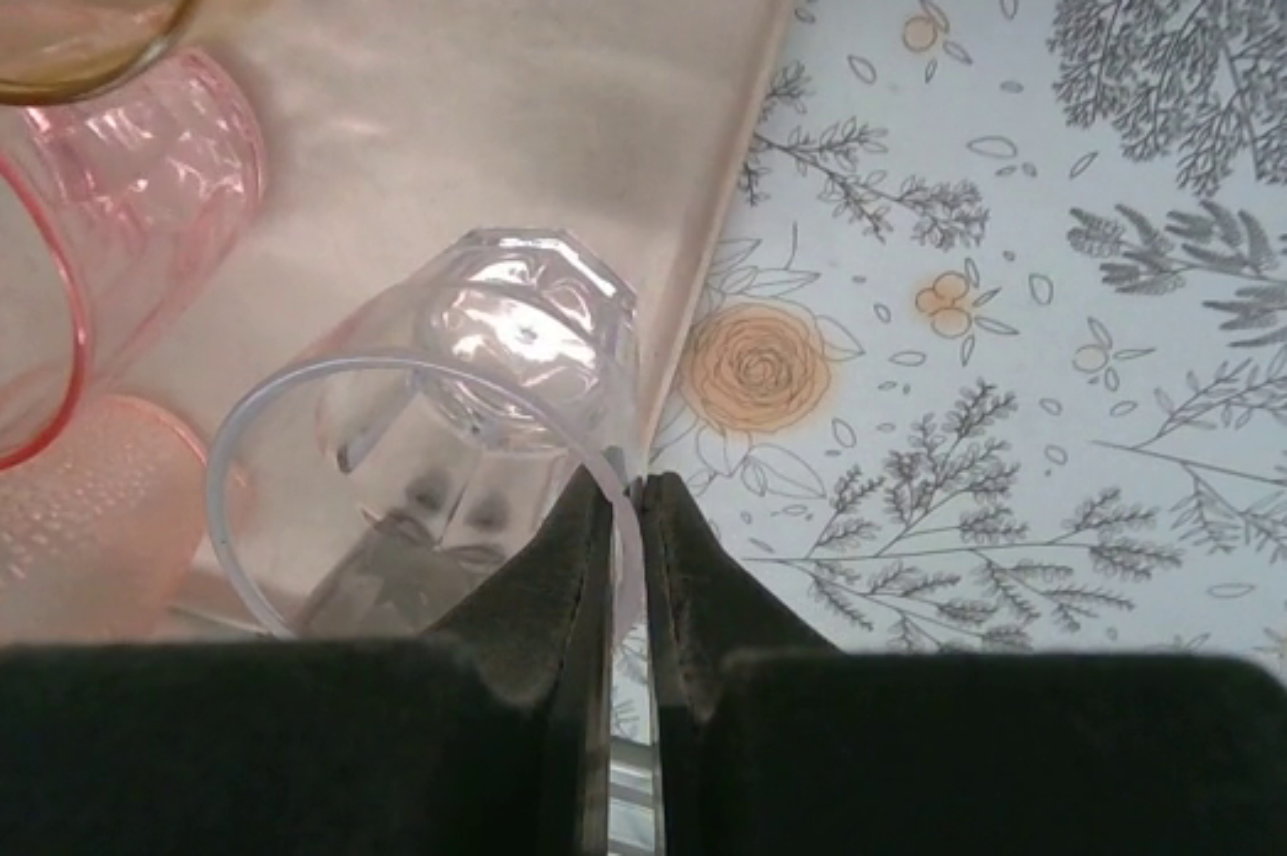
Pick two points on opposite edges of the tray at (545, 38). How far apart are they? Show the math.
Physical size ≈ 12.5 cm
Edges: (234, 40), (737, 171)
Size in pixels = √((737 - 234)² + (171 - 40)²) = 520 px
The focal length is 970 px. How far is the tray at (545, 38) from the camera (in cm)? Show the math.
Distance from the camera = focal length × physical size / size in pixels = 970 × 12.5 / 520 = 23.3 cm
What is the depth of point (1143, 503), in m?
0.263
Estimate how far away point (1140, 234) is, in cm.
23.0
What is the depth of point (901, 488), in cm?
27.1
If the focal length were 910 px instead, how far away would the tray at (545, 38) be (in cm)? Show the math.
Distance from the camera = focal length × physical size / size in pixels = 910 × 12.5 / 520 = 21.9 cm
